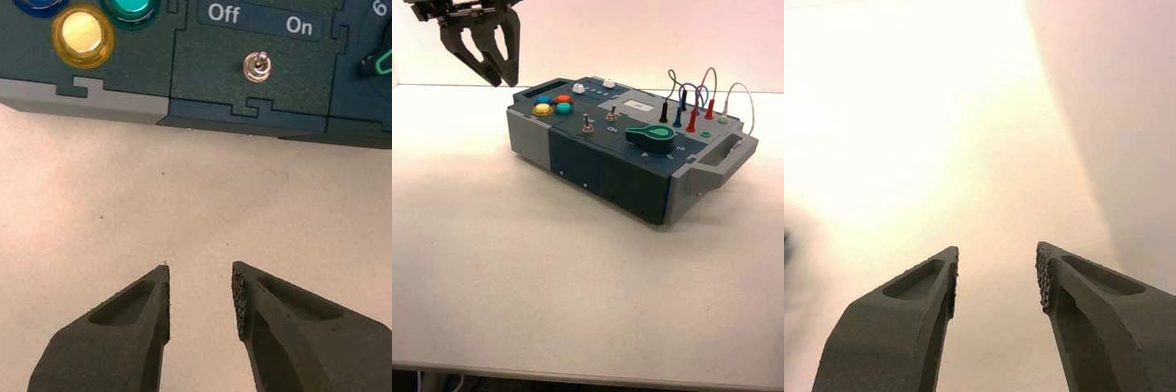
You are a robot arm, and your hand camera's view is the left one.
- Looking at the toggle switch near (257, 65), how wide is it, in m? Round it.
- 0.02 m
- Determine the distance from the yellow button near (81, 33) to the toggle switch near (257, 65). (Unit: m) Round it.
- 0.10 m
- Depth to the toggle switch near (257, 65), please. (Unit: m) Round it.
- 0.22 m
